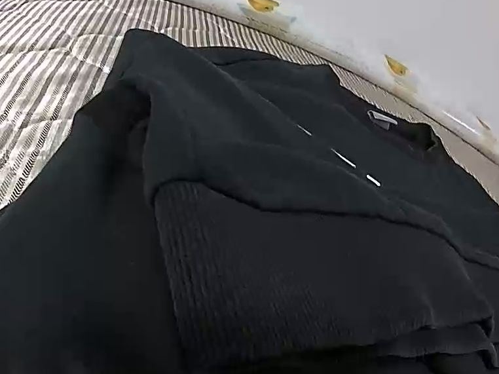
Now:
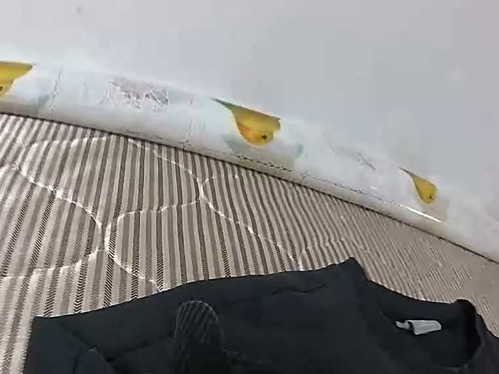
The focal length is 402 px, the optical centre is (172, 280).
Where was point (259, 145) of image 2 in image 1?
[263, 12]
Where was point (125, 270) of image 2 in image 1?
hidden
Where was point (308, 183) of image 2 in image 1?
[299, 43]
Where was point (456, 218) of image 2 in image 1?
[426, 94]
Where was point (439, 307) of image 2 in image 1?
[401, 121]
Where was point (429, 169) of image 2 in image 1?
[402, 56]
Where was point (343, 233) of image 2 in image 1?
hidden
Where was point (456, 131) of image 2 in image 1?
[423, 28]
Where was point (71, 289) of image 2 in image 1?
hidden
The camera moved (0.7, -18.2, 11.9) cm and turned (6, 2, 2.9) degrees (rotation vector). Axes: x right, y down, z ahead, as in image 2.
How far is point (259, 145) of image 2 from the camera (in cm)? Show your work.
In image 1: (263, 12)
Lens distortion: too large to triangulate
Depth by eye ≈ 35.0 cm
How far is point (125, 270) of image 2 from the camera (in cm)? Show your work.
In image 1: hidden, so can't triangulate
Depth by eye ≈ 24.3 cm
